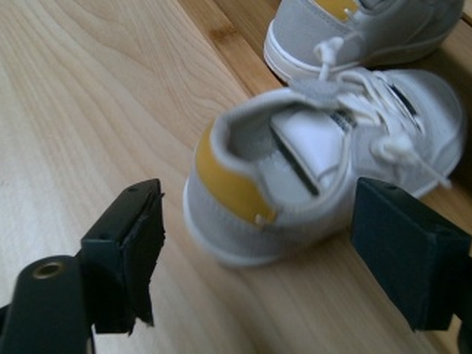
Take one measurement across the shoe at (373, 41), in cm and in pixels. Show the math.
Physical size: about 12.5 cm
Edges: (266, 41), (440, 41)
Size in pixels = 440 - 266 = 174 px
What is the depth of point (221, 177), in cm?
10.9
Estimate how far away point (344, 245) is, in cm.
17.3
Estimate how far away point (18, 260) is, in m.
0.16
